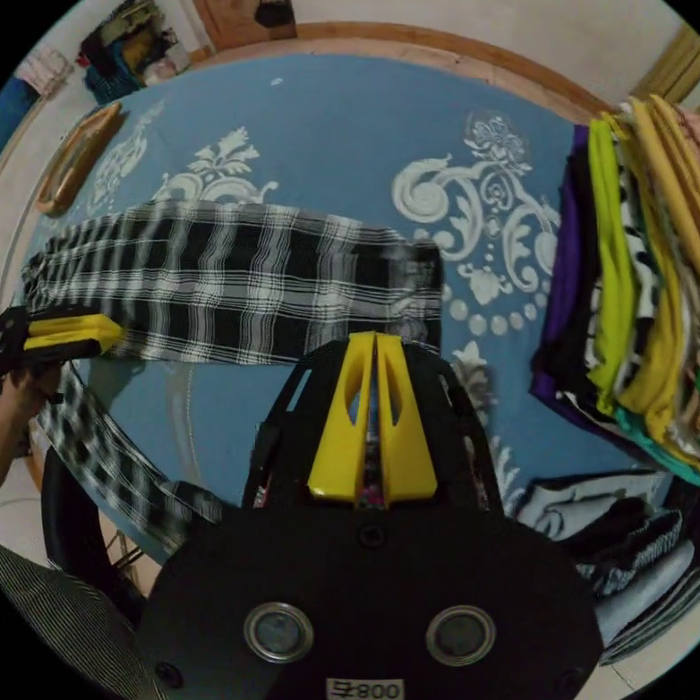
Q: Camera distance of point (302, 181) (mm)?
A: 335 millimeters
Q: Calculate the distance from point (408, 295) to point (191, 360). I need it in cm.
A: 33.1 centimeters
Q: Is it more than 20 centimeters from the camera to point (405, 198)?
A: yes
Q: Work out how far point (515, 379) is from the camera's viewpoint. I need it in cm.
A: 28.7 centimeters
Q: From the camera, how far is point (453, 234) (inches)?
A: 12.1 inches
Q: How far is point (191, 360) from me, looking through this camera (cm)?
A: 34.1 centimeters
